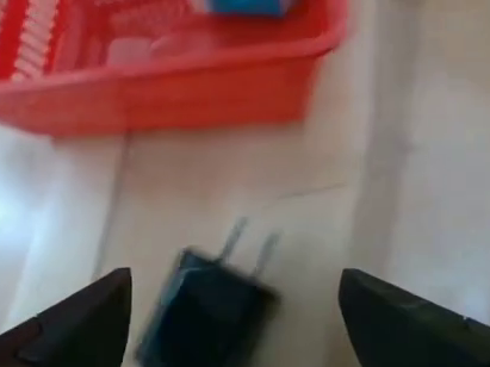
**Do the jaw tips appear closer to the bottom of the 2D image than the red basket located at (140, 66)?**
Yes.

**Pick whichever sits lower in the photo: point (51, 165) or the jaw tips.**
The jaw tips are lower in the photo.

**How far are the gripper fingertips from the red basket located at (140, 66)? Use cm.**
7.2cm, roughly.

